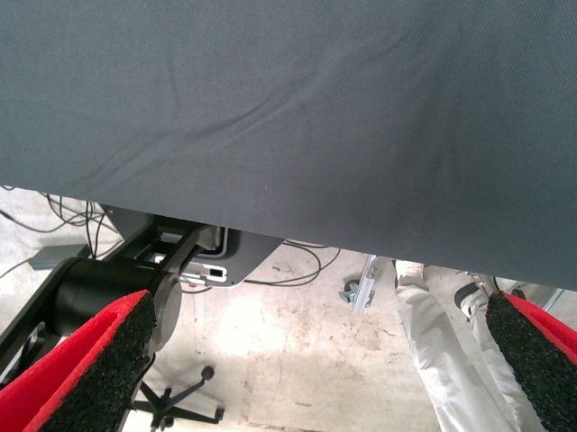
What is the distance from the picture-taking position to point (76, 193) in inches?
9.45

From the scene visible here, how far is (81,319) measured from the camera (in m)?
0.500

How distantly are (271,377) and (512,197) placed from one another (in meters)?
1.830

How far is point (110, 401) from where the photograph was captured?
2.90 inches

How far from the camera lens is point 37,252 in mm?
1474

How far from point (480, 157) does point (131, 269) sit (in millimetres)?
518

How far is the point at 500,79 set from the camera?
0.598 feet

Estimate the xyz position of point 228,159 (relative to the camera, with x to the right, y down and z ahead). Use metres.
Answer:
(-0.039, -0.040, 0.220)

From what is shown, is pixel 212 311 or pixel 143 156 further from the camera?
pixel 212 311

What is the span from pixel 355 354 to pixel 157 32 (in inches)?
67.03

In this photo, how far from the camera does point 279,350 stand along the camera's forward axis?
5.573 feet

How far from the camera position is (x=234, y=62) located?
0.616 ft

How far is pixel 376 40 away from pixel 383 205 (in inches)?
3.90

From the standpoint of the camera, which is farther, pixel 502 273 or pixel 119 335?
pixel 502 273

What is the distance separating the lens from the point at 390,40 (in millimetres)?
176

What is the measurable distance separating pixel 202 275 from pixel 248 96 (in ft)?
2.947

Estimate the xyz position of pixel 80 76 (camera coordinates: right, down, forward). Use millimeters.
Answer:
(-120, -84, 197)

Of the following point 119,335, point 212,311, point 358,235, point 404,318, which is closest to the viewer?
point 119,335

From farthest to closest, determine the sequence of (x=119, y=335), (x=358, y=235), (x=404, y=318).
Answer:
(x=404, y=318)
(x=358, y=235)
(x=119, y=335)

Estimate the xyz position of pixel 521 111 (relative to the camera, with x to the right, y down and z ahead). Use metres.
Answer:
(0.128, -0.062, 0.190)

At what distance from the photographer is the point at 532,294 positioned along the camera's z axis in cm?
134.3

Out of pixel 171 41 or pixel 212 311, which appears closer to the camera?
pixel 171 41

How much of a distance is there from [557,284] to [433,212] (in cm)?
12.0
